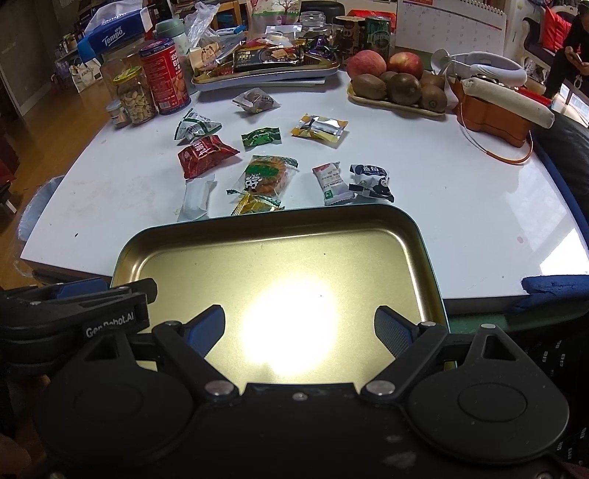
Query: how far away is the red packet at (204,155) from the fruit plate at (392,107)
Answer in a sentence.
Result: Taking depth into account, the fruit plate at (392,107) and the red packet at (204,155) are 0.343 metres apart.
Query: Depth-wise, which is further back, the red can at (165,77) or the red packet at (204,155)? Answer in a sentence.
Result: Of the red can at (165,77) and the red packet at (204,155), the one sitting further away is the red can.
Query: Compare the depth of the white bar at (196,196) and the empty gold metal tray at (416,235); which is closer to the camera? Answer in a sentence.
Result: In the depth comparison of the white bar at (196,196) and the empty gold metal tray at (416,235), the closer one is the empty gold metal tray.
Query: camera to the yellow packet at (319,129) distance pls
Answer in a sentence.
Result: In this image, the depth of the yellow packet at (319,129) is roughly 0.384 metres.
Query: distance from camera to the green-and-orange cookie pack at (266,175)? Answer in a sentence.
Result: The green-and-orange cookie pack at (266,175) lies at roughly 0.320 metres from the camera.
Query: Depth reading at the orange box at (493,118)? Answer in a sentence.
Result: From the lens, the orange box at (493,118) is about 0.375 metres away.
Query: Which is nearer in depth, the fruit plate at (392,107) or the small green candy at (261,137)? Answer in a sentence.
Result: When the fruit plate at (392,107) and the small green candy at (261,137) are compared by distance to the camera, the closer is the small green candy.
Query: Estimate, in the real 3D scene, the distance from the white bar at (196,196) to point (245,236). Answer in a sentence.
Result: The actual distance between the white bar at (196,196) and point (245,236) is close to 0.085 metres.
